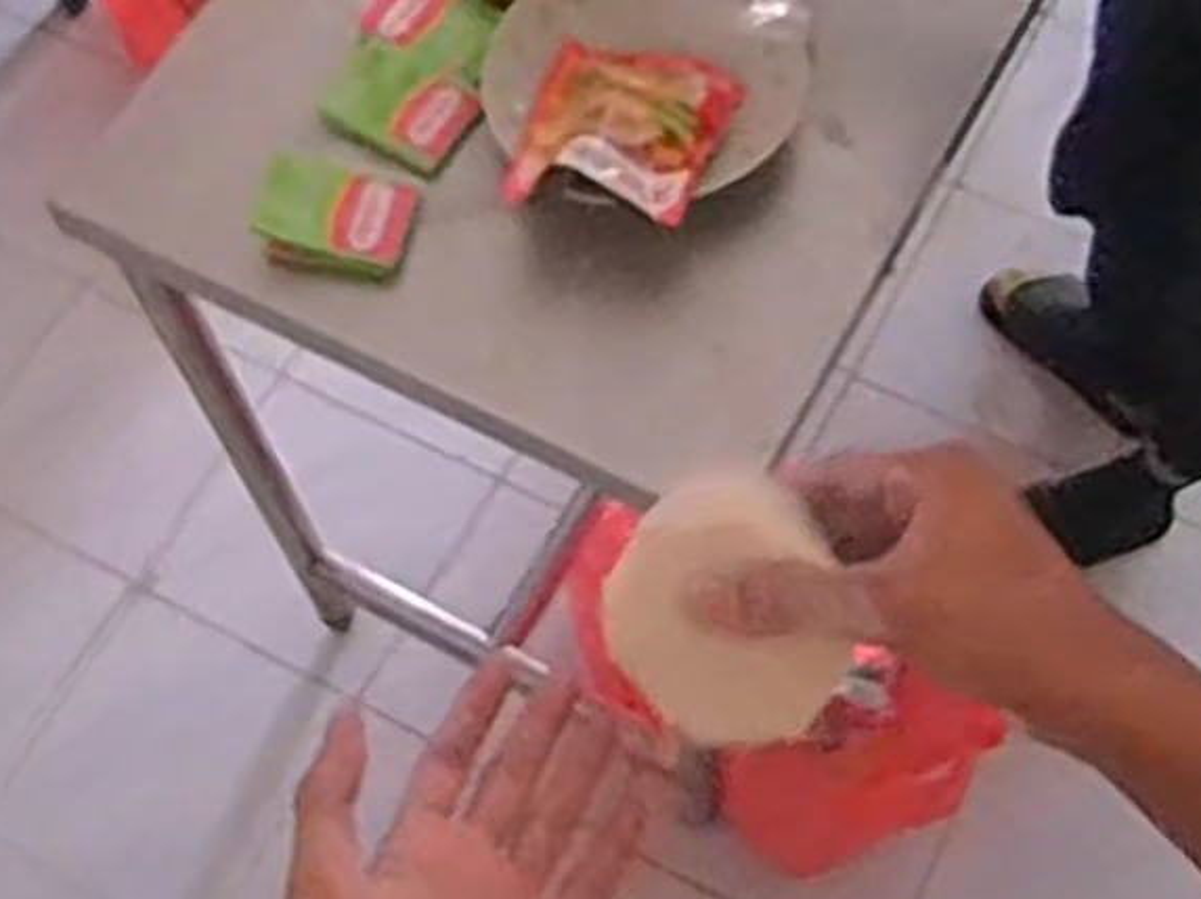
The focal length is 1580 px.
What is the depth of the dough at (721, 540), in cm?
51.2
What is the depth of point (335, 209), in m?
0.965
